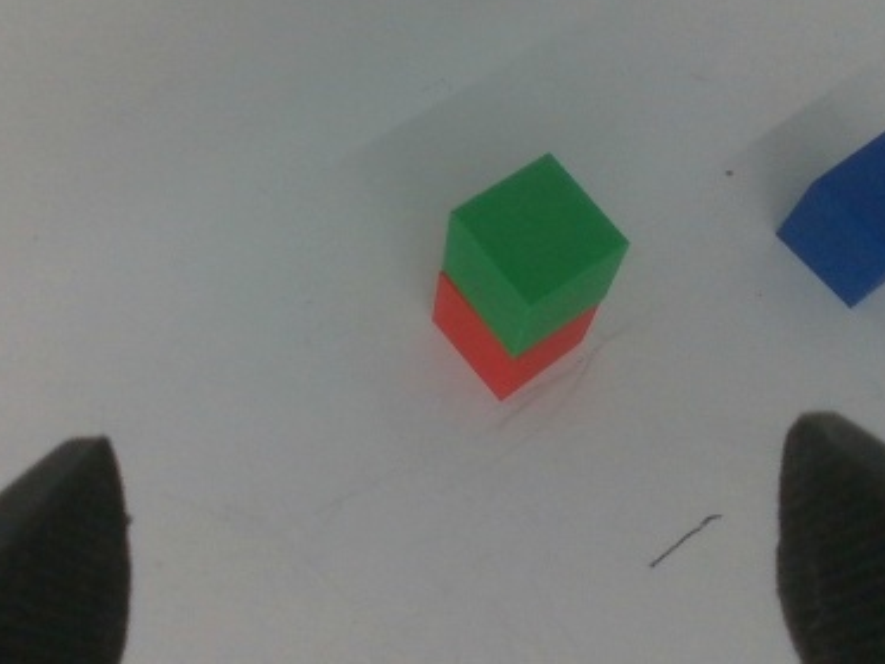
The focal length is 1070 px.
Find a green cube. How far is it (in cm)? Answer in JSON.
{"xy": [537, 247], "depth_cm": 39.5}
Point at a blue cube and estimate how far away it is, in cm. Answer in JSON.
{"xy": [876, 209], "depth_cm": 45.9}
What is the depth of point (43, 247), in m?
0.529
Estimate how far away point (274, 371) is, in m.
0.494
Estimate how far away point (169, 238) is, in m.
0.534
